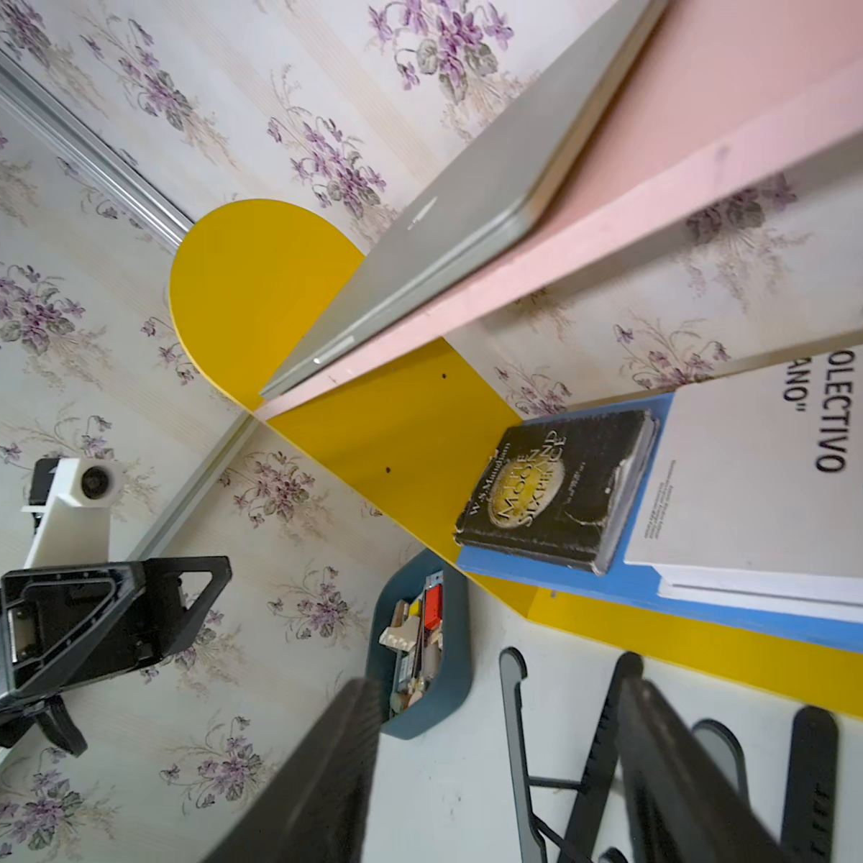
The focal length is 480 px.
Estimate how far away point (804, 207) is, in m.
0.35
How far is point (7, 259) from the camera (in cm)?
62.3
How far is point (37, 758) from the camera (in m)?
0.60
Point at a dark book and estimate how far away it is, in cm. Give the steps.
Position in the image: (553, 495)
Edge pixels: (538, 558), (569, 418)
Apparent span = √((569 − 538)² + (558 − 418)²) = 143 px
Physical span ≈ 14.9 cm
Distance from the camera = focal length × physical span / apparent span = 480 × 14.9 / 143 = 50.0 cm
